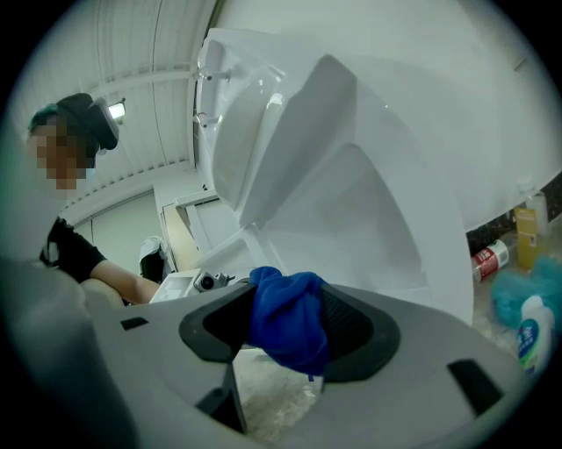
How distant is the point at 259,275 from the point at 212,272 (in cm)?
35.4

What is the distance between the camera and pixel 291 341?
0.230 ft

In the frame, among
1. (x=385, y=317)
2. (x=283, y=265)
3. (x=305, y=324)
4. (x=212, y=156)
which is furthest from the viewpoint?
(x=283, y=265)

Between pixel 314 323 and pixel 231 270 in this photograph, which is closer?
pixel 314 323

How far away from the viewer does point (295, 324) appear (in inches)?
3.04

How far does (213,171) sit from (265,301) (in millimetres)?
165

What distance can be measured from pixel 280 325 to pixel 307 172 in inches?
5.50

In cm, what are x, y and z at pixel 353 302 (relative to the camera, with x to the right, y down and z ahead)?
(4.2, 4.8, 6.6)

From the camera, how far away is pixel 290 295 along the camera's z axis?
8.8 centimetres

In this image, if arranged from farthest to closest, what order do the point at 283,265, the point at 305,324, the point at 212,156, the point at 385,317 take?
the point at 283,265
the point at 212,156
the point at 305,324
the point at 385,317

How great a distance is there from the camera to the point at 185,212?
2.144 feet

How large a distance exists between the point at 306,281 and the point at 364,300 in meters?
0.04

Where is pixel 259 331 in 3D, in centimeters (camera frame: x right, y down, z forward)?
(-1.6, 7.7, 7.5)

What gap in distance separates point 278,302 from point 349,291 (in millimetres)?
50

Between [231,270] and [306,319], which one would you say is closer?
[306,319]

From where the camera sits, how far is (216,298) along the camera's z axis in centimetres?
7.3

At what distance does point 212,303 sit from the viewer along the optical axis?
0.215ft

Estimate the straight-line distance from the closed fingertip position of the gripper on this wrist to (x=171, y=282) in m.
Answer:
0.16

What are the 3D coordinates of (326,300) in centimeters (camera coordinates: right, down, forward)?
(3.3, 5.9, 8.7)

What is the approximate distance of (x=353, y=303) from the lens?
6.4cm

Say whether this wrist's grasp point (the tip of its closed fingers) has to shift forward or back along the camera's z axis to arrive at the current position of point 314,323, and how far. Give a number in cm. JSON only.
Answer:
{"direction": "back", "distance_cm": 2.5}

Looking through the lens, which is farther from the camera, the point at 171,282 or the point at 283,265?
the point at 283,265

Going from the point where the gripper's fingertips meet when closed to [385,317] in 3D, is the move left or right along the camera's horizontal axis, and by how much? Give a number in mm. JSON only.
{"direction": "right", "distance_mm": 58}

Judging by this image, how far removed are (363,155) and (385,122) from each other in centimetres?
3.1

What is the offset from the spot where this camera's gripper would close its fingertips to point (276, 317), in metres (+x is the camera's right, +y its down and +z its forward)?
(0.003, 0.016, -0.025)

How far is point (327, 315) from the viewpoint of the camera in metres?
0.08

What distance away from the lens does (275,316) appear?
0.269ft
